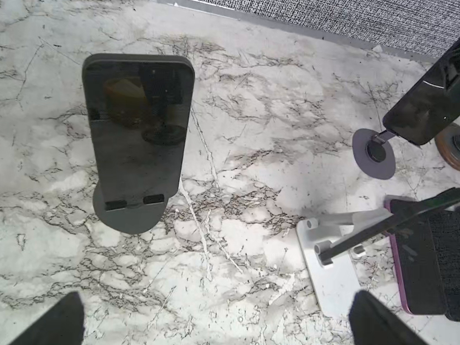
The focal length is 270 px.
Straight-line range from the fingertips to the dark round-based stand at 374,154: 43 centimetres.
